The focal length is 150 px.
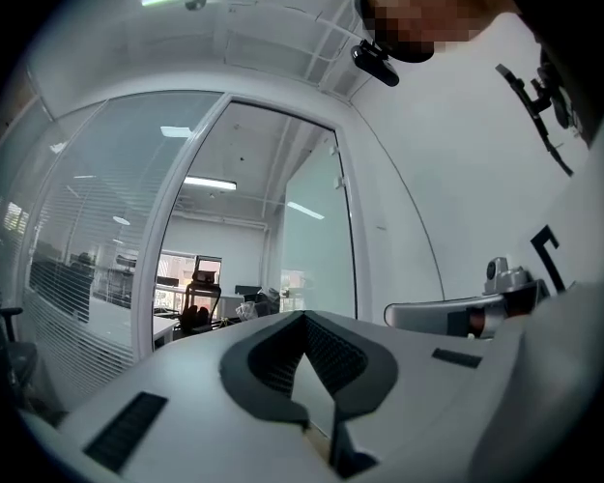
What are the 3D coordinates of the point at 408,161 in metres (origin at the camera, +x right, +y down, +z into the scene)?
(0.698, -0.524, 0.762)

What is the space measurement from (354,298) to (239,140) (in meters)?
3.244

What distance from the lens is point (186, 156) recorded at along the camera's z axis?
54.5 centimetres

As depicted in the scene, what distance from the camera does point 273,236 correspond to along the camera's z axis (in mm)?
4561

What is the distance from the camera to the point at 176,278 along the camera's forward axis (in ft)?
11.052

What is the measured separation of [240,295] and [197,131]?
3952 mm

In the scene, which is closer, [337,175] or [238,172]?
[337,175]

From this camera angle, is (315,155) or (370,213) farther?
(315,155)

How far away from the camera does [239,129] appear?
2.194m

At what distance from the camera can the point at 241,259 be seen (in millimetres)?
4183

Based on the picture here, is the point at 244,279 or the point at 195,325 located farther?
the point at 244,279

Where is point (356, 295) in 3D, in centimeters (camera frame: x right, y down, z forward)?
(28.4, 28.3, 71.6)

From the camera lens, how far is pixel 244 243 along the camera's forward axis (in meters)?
4.328

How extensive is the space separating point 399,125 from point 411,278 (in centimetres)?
110.6

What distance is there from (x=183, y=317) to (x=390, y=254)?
2135 mm

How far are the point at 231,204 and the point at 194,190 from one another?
4.105 ft

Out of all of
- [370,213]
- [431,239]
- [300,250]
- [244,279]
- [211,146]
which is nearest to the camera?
[431,239]

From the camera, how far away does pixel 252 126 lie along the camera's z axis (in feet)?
6.998

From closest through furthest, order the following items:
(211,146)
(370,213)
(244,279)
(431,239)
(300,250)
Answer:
(431,239) < (370,213) < (300,250) < (211,146) < (244,279)

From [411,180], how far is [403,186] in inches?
2.59

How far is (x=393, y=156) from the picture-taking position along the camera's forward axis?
0.861m

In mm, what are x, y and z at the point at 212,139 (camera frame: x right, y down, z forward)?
(-1827, -2074, 2328)

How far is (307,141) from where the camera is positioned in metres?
2.355
